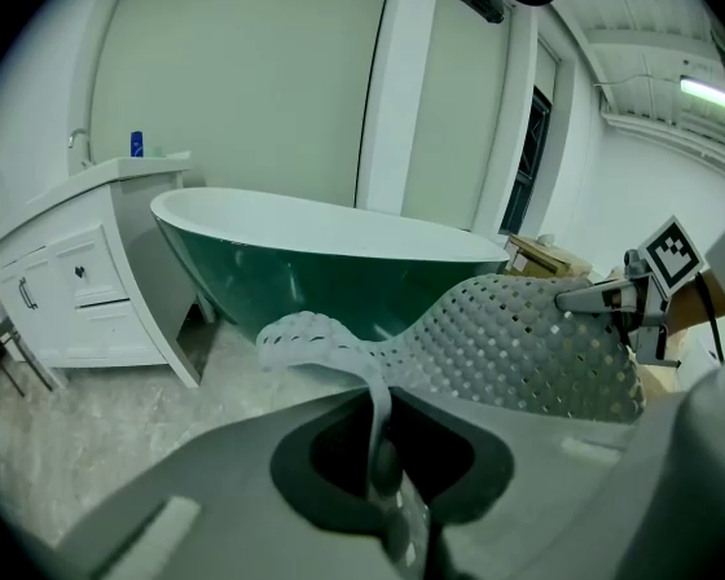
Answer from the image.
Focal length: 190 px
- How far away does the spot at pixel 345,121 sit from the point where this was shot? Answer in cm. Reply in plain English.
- The spot at pixel 345,121 lies at roughly 81.1cm from the camera.
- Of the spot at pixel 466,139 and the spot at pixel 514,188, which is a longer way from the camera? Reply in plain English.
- Looking at the spot at pixel 466,139 and the spot at pixel 514,188, the one further back is the spot at pixel 514,188.
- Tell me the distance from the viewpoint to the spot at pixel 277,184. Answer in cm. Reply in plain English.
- The depth of the spot at pixel 277,184 is 88.2cm.
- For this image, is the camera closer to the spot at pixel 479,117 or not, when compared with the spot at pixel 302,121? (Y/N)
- N
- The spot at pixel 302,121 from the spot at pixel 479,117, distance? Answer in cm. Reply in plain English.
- Taking depth into account, the spot at pixel 302,121 and the spot at pixel 479,117 are 113.7cm apart.
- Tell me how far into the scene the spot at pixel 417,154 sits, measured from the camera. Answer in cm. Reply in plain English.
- The camera is separated from the spot at pixel 417,154 by 97.6cm.
